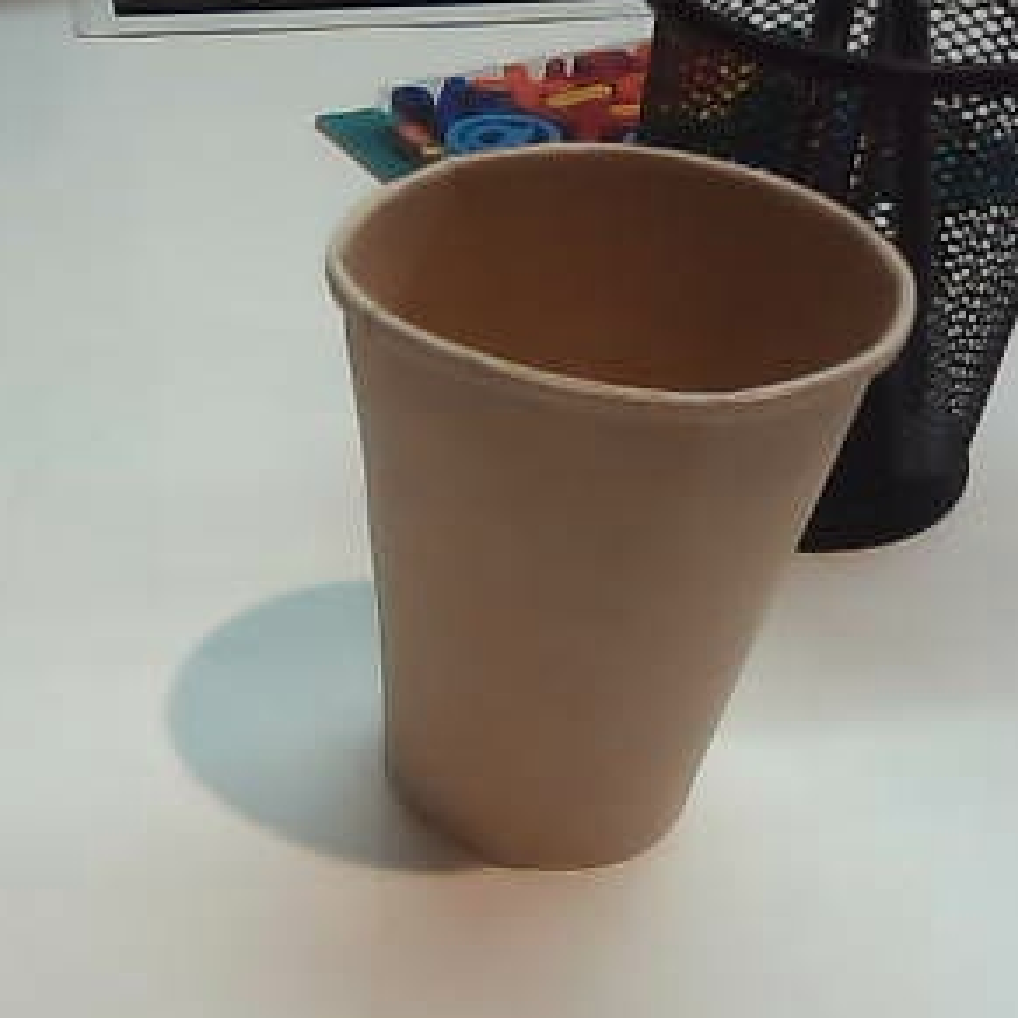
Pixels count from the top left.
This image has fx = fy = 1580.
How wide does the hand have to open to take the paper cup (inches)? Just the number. 2.5
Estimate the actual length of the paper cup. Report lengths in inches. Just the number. 4.2
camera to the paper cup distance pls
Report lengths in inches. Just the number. 7.8
